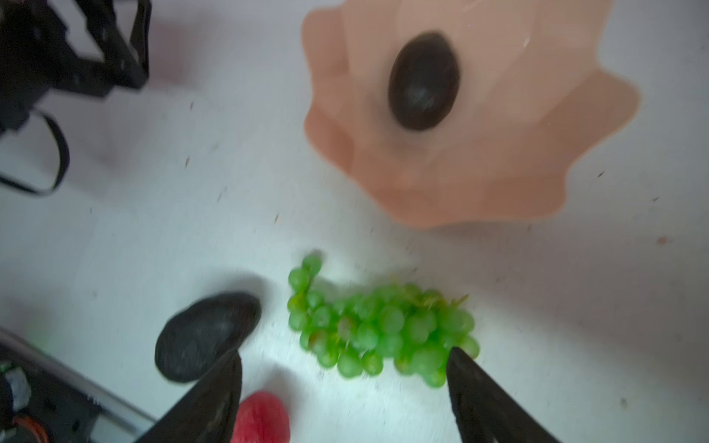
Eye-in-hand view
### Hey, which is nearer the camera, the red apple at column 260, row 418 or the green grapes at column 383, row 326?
The green grapes

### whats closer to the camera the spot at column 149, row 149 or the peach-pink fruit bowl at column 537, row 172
The peach-pink fruit bowl at column 537, row 172

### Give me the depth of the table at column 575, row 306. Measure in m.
0.220 meters

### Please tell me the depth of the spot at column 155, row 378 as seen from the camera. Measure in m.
0.251 meters

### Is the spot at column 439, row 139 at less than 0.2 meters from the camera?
No

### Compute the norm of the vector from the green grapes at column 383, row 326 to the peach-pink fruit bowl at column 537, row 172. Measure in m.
0.168 meters

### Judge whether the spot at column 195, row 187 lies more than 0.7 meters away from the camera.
No

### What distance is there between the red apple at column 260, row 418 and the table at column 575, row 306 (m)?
0.285 meters

